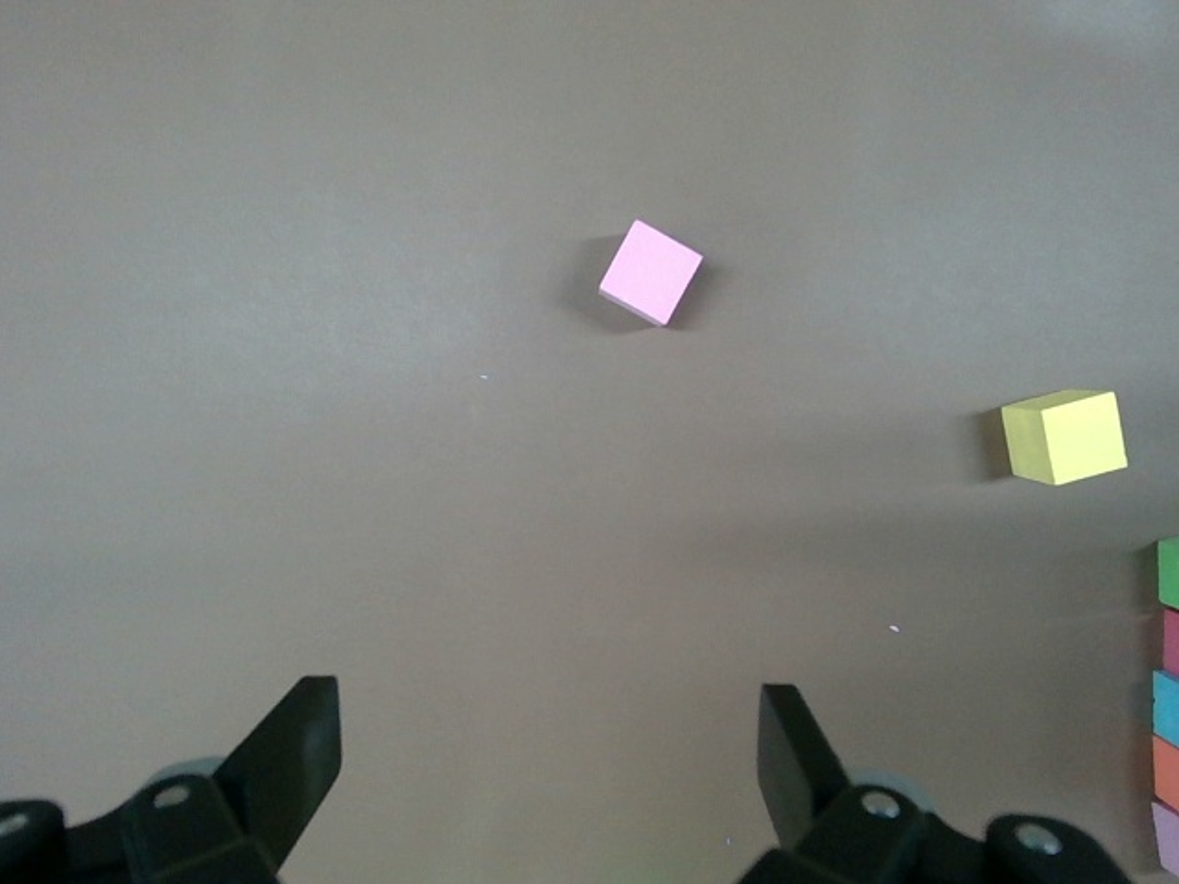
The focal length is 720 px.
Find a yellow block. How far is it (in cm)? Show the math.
Pixel: (1062, 433)
Edges: (1055, 392), (1073, 479)
Size in the image = sqrt((1073 - 1055)^2 + (479 - 392)^2) = 89 px
Physical size ≈ 7.5 cm
Distance from the camera = focal length * physical size / size in the image = 720 * 7.5 / 89 = 60.7 cm
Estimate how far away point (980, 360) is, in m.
0.623
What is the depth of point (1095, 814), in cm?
67.3
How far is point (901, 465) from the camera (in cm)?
63.4
